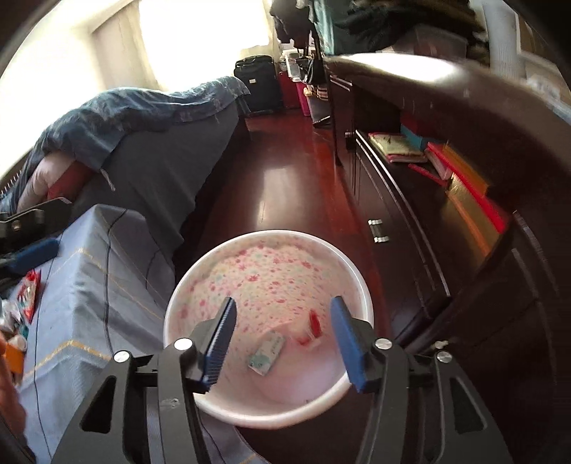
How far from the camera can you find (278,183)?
1.150m

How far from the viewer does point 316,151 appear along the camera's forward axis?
1.347 meters

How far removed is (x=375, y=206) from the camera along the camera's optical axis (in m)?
0.558

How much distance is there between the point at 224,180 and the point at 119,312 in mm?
1164

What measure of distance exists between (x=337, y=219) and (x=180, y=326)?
0.783 m

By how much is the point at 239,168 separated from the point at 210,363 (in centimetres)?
142.2

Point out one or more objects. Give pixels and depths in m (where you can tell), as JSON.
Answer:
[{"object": "blue cloth", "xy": [93, 286]}, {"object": "blue cover", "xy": [143, 118], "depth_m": 0.495}, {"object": "pale green packet", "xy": [268, 353], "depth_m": 0.370}]

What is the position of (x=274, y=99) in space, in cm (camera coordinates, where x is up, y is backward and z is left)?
(164.2, -206.7, 8.6)

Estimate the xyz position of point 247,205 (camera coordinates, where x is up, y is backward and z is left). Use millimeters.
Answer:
(200, -1064, 172)

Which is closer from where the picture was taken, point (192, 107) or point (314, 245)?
point (314, 245)

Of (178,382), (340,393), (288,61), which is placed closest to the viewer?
(178,382)

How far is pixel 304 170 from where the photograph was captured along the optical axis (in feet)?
3.935

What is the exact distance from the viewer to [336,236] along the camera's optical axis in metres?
0.831

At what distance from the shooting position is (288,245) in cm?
27.7

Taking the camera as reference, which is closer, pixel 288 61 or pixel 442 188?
pixel 442 188

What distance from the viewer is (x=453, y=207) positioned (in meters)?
0.338

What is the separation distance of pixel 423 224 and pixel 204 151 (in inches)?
39.85

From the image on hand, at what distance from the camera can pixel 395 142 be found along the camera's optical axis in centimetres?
51.2
